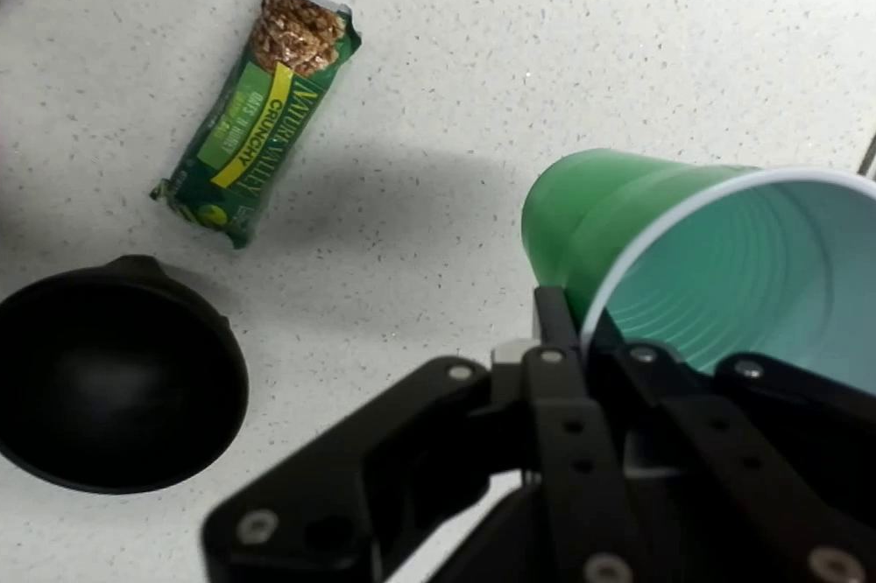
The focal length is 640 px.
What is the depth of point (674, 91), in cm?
35.5
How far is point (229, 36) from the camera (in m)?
0.307
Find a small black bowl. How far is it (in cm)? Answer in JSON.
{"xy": [105, 375], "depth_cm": 33.6}
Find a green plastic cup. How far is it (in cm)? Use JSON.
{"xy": [775, 262], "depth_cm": 21.5}
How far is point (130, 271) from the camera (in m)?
0.317
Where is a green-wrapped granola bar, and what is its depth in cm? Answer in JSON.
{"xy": [304, 41], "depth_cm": 29.3}
